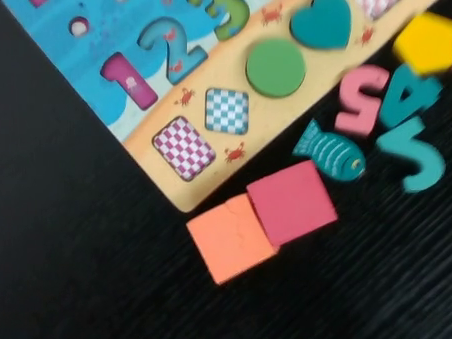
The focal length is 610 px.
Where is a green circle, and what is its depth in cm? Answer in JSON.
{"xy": [275, 65], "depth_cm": 35.5}
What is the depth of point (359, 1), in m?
0.360
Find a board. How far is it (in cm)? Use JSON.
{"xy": [184, 30], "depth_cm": 37.0}
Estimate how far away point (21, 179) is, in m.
0.361
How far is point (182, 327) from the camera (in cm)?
34.2
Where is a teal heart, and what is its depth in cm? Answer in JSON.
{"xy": [320, 26], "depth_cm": 35.3}
